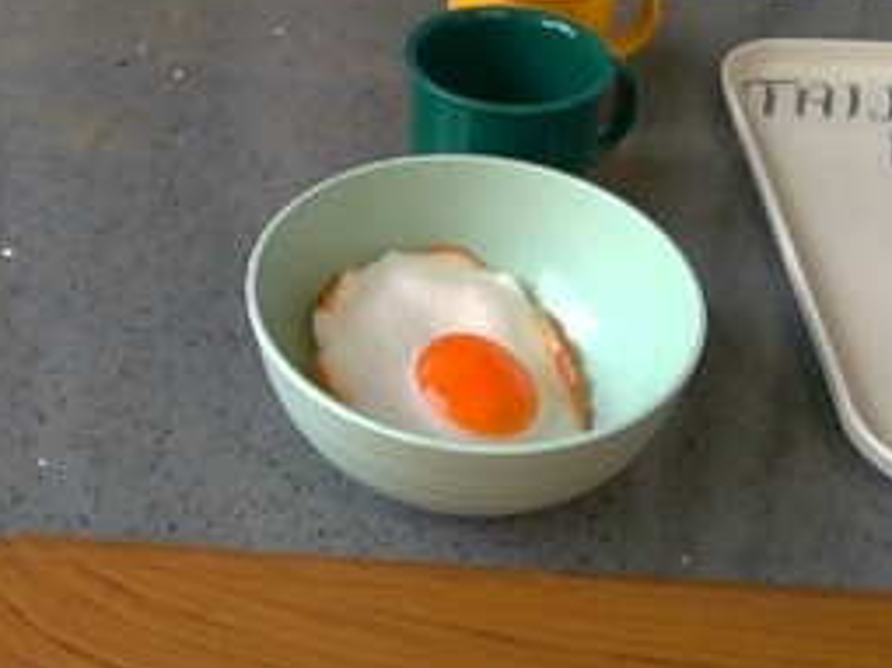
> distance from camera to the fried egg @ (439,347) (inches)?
16.5 in
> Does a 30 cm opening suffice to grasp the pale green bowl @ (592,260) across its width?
Yep
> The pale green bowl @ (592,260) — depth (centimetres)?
44.3 cm
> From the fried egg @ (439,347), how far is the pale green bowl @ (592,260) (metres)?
0.062 m
